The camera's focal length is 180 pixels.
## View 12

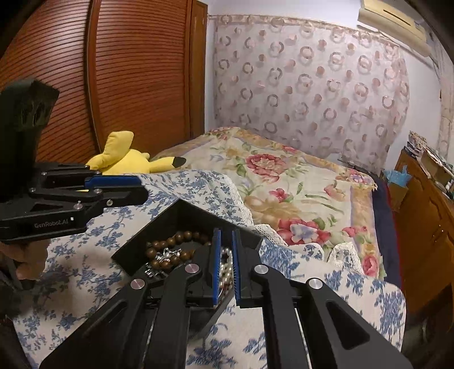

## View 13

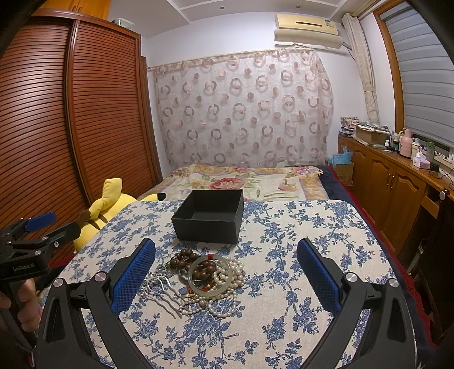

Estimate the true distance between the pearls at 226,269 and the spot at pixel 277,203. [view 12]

The Euclidean distance from the pearls at 226,269 to the spot at pixel 277,203 measures 59.7 centimetres.

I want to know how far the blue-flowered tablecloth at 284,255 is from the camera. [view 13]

The range from the camera to the blue-flowered tablecloth at 284,255 is 28.5 centimetres.

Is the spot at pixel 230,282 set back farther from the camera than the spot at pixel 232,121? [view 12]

no

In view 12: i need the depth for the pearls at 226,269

The pearls at 226,269 appears at a camera distance of 19.2 centimetres.

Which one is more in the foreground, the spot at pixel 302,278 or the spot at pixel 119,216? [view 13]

The spot at pixel 302,278 and the spot at pixel 119,216 differ in depth, and the closer of them is the spot at pixel 302,278.

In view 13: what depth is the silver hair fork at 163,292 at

From the lens, the silver hair fork at 163,292 is about 23.7 centimetres away.

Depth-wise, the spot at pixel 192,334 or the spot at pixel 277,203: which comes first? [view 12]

In the comparison between the spot at pixel 192,334 and the spot at pixel 277,203, the closer to the camera is the spot at pixel 192,334.

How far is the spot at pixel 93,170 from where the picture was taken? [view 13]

Along the camera's viewing axis, the spot at pixel 93,170 is 81.9 centimetres out.

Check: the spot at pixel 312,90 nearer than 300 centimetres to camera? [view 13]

yes

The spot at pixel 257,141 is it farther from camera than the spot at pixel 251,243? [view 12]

yes

